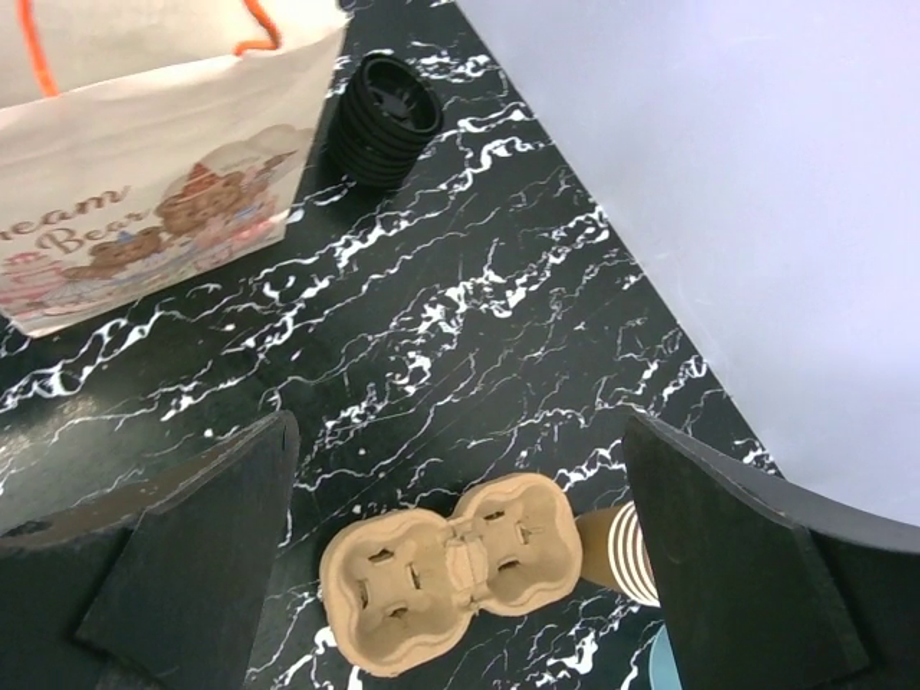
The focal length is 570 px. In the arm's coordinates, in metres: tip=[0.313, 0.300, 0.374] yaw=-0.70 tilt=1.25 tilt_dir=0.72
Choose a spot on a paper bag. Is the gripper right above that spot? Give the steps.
Paper bag: pixel (148, 178)
Where the gripper would land: (288, 511)
Gap right in the picture ≈ -0.113 m
Gap up in the picture ≈ 0.159 m
Picture right, in the arm's axes = (cos(yaw), sin(yaw)) = (cos(-0.70), sin(-0.70)) = (0.765, -0.644)
Picture up, in the arm's axes = (-sin(yaw), cos(yaw)) = (0.644, 0.765)
Move = gap right · picture right + gap up · picture up = -0.113 · (0.765, -0.644) + 0.159 · (0.644, 0.765) = (0.016, 0.194) m
Goal = tip + move = (0.313, 0.300) + (0.016, 0.194) = (0.329, 0.494) m
Distance to move = √(0.016² + 0.194²) = 0.195 m
Lined up (within 0.02 m)? 0.195 ≥ 0.02, so no
